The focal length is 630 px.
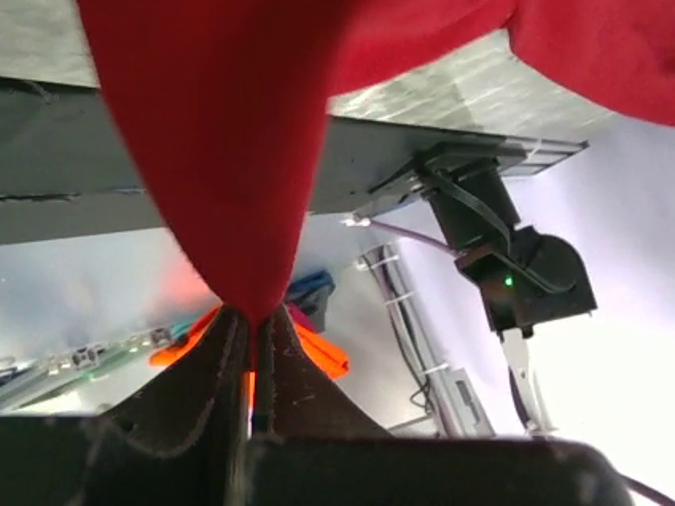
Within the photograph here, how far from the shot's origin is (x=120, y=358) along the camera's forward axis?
80.2 centimetres

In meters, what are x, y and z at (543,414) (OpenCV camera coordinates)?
(0.157, 0.124, 0.494)

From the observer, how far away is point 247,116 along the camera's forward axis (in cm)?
15.4

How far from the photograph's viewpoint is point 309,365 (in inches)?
3.98

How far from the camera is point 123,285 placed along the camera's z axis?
0.496 metres

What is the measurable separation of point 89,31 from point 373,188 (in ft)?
1.150

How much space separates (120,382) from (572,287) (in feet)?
1.961

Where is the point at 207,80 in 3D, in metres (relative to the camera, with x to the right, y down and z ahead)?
(-0.033, -0.044, 0.156)

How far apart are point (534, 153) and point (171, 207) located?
1.750 feet

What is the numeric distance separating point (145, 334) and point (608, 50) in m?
0.650

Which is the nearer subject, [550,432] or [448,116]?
[448,116]

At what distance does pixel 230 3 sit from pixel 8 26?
0.057 metres

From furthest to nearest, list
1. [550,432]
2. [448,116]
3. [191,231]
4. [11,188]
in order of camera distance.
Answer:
[550,432] → [448,116] → [11,188] → [191,231]

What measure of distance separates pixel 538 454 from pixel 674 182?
769 mm

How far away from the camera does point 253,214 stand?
0.145 m

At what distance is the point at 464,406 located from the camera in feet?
2.798

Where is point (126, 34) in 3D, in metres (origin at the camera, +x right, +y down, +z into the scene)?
(-0.052, -0.054, 0.148)

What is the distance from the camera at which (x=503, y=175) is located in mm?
724

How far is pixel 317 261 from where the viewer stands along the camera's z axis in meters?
0.795

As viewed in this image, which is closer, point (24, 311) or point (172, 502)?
point (172, 502)

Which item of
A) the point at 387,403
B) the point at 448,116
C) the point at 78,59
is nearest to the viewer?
the point at 78,59

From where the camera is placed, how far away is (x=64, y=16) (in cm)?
15.6

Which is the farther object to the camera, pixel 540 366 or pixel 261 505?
pixel 540 366
